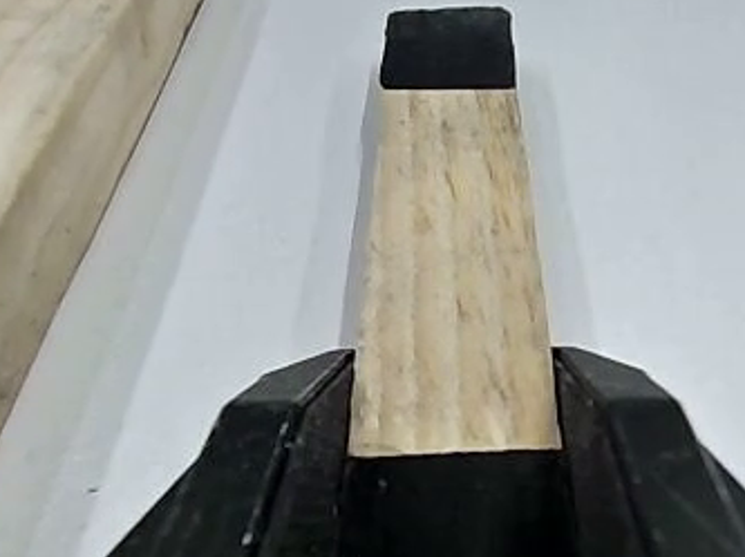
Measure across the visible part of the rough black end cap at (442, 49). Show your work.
Real size ≈ 2.7 cm
Edges: (383, 49), (513, 49)
Apparent size = 513 - 383 = 130 px
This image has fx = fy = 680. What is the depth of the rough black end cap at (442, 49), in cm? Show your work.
Distance = focal length * real size / apparent size = 680 * 2.7 / 130 = 14.1 cm
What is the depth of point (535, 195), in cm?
12.8
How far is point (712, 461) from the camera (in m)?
0.067
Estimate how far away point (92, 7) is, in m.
0.126
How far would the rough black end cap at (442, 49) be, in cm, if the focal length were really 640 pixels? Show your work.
Distance = focal length * real size / apparent size = 640 * 2.7 / 130 = 13.3 cm
